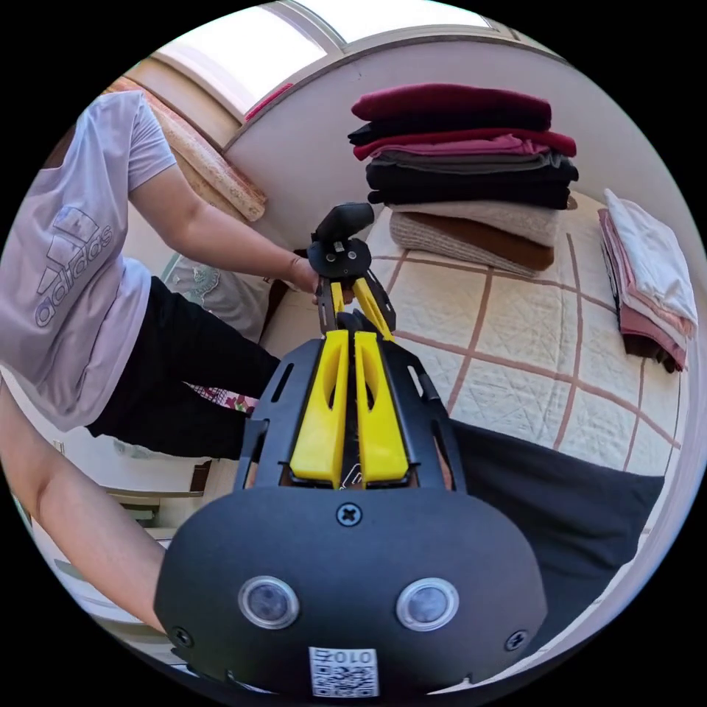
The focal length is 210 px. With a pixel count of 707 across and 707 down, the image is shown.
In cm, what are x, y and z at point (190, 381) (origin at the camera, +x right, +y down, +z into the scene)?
(-41.9, 5.3, 42.9)

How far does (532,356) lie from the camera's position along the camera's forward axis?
0.848ft

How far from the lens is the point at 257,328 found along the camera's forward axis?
1353 mm

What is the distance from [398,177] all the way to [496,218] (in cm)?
18.1

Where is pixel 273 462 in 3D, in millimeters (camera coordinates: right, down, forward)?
(-27, 34, 61)

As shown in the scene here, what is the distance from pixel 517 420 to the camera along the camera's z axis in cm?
24.2

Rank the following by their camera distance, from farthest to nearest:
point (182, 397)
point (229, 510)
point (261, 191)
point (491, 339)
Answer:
point (261, 191) > point (182, 397) > point (491, 339) > point (229, 510)

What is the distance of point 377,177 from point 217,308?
114.2 centimetres

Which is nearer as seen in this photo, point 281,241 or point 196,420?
point 196,420

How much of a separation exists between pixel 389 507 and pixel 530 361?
34.6 cm

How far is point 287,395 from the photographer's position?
82 millimetres

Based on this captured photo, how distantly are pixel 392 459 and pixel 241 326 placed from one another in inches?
55.65

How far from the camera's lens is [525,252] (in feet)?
0.839

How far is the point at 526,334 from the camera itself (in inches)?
10.73

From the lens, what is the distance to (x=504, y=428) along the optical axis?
9.78 inches

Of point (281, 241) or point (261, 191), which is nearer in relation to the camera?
point (261, 191)

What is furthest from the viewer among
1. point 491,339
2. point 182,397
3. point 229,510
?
point 182,397

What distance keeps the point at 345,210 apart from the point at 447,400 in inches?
11.54

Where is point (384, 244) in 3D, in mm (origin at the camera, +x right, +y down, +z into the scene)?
(78, -294, 477)

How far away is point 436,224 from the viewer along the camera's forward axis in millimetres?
330

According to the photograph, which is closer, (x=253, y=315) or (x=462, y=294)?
(x=462, y=294)

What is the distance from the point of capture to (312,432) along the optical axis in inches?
2.79

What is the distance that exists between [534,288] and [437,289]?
19.5 centimetres
